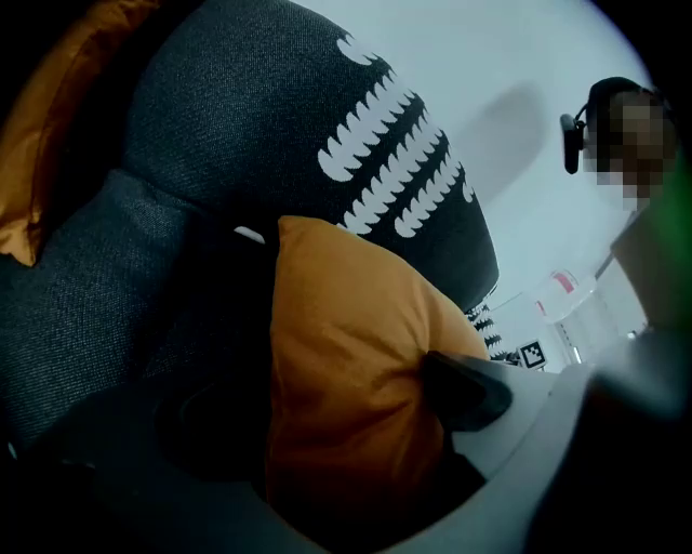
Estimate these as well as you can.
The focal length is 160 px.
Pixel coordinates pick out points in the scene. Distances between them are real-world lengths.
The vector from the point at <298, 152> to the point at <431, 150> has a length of 18 cm.
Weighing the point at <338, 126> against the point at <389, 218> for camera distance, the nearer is the point at <338, 126>.
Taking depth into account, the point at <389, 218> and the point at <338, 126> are 13 cm apart.
